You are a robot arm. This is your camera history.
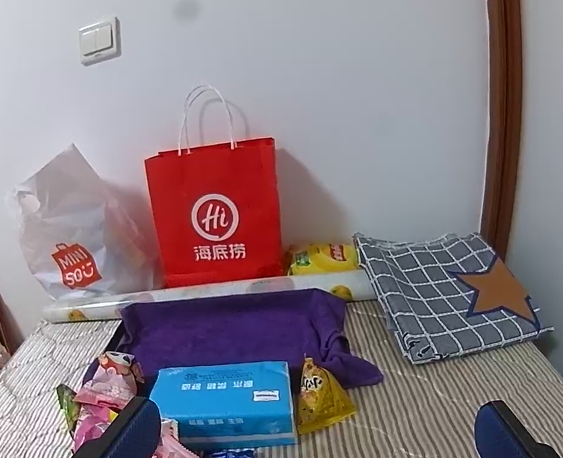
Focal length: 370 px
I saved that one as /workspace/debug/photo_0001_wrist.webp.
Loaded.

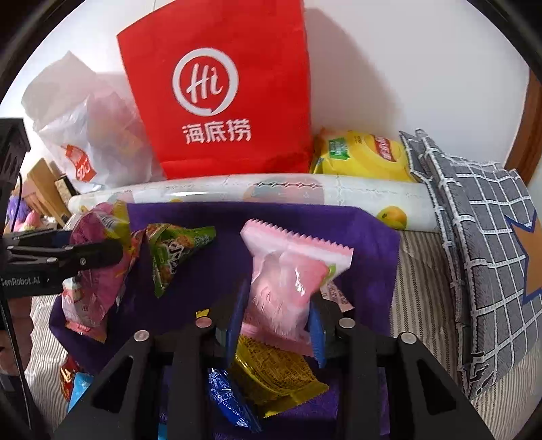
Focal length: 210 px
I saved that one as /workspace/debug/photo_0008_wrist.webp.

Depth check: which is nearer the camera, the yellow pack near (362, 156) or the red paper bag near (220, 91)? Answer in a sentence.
In this photo, of the yellow pack near (362, 156) and the red paper bag near (220, 91), the one closer to the camera is the red paper bag.

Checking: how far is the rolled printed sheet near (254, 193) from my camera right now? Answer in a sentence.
Relative to the camera, the rolled printed sheet near (254, 193) sits at a depth of 0.213 meters.

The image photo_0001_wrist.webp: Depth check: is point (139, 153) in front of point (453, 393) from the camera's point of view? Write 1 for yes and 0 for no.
0

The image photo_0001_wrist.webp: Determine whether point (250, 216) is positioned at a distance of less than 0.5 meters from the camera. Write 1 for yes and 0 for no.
0

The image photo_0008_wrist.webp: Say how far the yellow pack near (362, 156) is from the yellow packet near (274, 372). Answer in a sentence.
The vector from the yellow pack near (362, 156) to the yellow packet near (274, 372) has a length of 0.254 meters.

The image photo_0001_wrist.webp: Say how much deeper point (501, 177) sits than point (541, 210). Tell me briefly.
The extra depth of point (501, 177) over point (541, 210) is 0.099 meters.

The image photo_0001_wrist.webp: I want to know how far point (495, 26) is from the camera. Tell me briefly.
The camera sees point (495, 26) at a depth of 0.582 meters.

